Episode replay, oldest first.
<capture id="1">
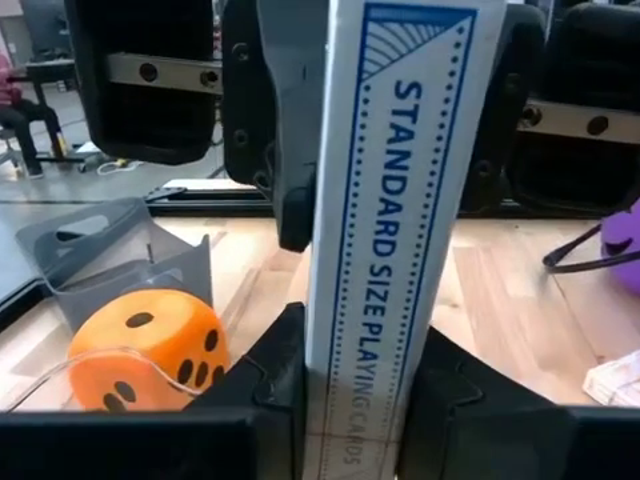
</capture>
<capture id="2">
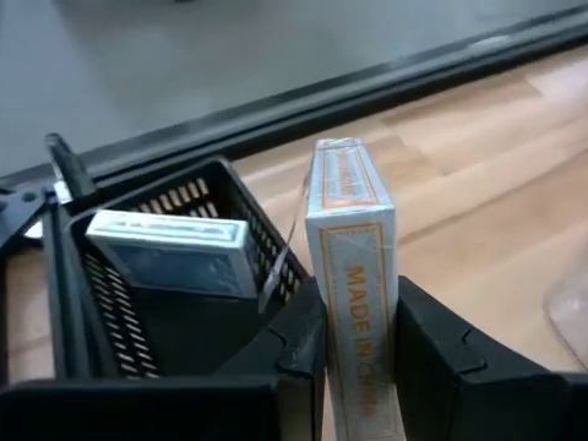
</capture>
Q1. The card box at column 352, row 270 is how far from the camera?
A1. 8.2 cm

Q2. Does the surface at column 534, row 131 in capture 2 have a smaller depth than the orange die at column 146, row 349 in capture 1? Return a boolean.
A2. false

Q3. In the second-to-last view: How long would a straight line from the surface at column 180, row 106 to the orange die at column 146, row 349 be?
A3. 16.7 cm

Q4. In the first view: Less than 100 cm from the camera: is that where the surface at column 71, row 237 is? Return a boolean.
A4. true

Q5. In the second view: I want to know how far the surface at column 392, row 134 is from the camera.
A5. 36.3 cm

